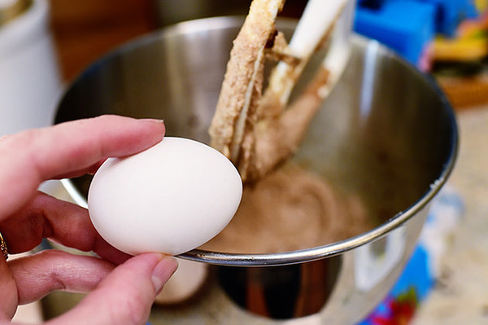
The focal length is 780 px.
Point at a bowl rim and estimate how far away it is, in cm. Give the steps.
Position in the image: (324, 248)
Edge pixels: (80, 75), (425, 205)
Apparent span = sqrt((425 - 80)^2 + (205 - 75)^2) = 369 px
Actual span ≈ 19.5 cm
Depth = focal length * actual span / apparent span = 780 * 19.5 / 369 = 41.2 cm
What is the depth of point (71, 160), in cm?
36.4
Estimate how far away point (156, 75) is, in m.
0.602
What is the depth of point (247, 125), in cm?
47.3
